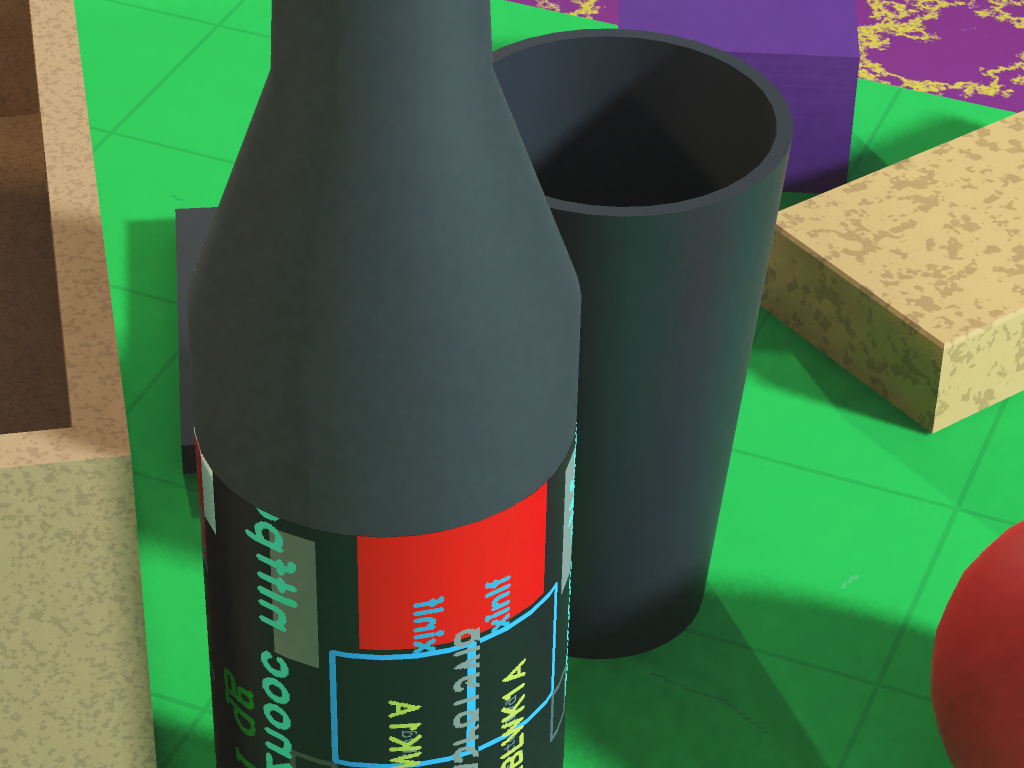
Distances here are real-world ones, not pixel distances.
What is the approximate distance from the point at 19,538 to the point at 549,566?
82 mm

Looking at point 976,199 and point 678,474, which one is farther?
point 976,199

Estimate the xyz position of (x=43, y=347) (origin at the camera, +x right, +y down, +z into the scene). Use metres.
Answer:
(-0.107, -0.008, 0.642)

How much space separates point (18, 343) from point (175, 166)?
0.085m

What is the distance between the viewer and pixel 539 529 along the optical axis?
43.4 cm

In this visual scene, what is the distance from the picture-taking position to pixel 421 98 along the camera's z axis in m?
0.391

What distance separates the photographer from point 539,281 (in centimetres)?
41.3

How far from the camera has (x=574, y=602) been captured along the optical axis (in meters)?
0.556

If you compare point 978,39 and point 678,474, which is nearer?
point 678,474

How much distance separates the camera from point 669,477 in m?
0.537

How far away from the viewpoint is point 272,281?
0.404m

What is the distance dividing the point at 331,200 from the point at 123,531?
0.070 m

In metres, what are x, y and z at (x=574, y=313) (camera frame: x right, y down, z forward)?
(0.009, -0.011, 0.423)

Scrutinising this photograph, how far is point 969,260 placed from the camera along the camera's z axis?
63.8cm

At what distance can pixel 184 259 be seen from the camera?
2.174ft

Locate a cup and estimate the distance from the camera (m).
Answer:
(651, 299), 0.504 m

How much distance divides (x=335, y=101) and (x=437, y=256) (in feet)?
0.088

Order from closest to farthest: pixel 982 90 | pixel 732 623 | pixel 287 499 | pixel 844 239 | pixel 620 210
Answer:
pixel 287 499 → pixel 620 210 → pixel 732 623 → pixel 844 239 → pixel 982 90
